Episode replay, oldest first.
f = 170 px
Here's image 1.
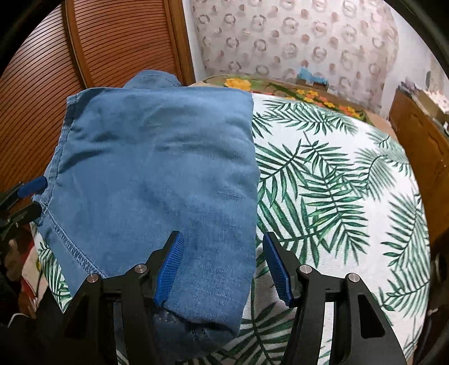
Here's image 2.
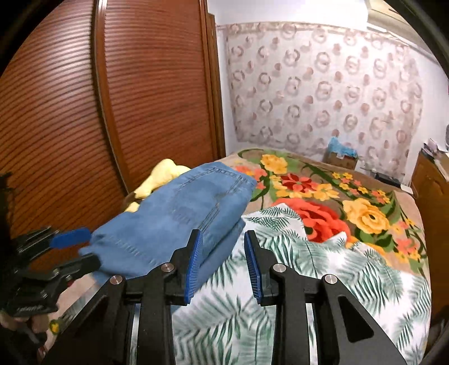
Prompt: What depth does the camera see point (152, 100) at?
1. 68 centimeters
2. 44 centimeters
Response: 1. 68 centimeters

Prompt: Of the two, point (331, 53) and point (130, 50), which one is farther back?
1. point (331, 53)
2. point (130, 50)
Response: 1. point (331, 53)

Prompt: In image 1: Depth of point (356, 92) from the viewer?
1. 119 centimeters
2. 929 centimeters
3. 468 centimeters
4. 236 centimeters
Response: 1. 119 centimeters

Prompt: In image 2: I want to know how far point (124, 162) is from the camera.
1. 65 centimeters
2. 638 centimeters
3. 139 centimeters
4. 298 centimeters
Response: 1. 65 centimeters

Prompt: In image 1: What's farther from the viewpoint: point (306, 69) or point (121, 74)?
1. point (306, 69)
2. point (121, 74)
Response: 1. point (306, 69)

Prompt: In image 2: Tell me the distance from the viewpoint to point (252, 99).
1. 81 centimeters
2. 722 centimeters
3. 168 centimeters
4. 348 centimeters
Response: 3. 168 centimeters

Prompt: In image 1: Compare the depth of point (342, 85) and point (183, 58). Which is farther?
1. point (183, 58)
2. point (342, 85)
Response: 2. point (342, 85)

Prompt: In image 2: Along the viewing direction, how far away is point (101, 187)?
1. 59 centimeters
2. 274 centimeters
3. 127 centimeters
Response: 1. 59 centimeters

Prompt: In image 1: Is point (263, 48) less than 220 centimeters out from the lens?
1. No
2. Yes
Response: 2. Yes

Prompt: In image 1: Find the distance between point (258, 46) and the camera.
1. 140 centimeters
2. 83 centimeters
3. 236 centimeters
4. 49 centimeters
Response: 1. 140 centimeters

